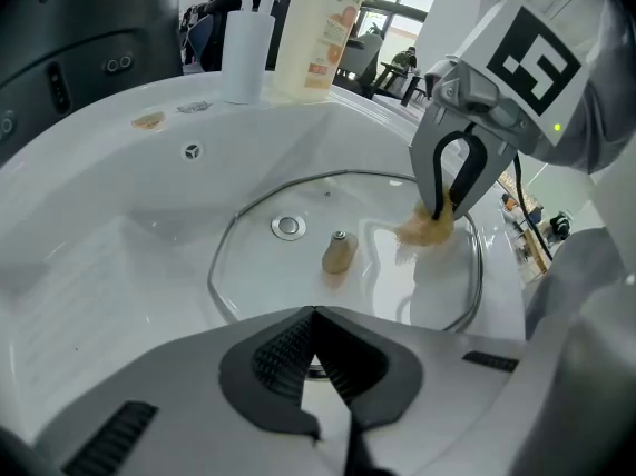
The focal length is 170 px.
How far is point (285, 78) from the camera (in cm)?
21.7
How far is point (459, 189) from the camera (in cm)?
13.8
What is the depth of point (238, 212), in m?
0.259
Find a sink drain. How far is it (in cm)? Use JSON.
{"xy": [287, 227], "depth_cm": 28.4}
